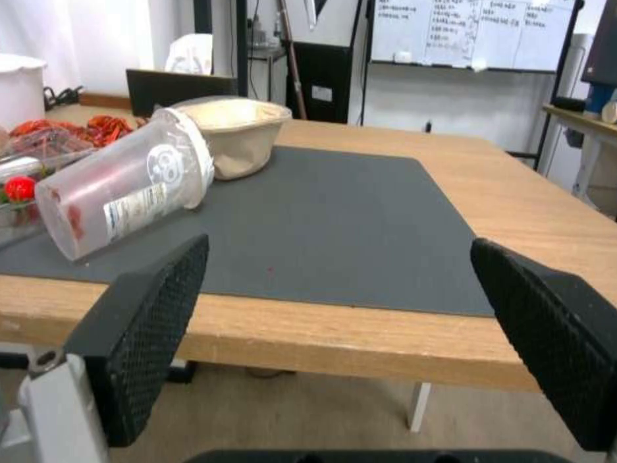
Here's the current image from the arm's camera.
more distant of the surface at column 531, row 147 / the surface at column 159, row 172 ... surface at column 531, row 147
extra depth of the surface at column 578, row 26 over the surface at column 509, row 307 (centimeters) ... 233
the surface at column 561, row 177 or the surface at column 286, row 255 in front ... surface at column 286, row 255
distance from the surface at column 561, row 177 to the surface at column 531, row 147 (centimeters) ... 34
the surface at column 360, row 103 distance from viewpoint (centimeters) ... 278
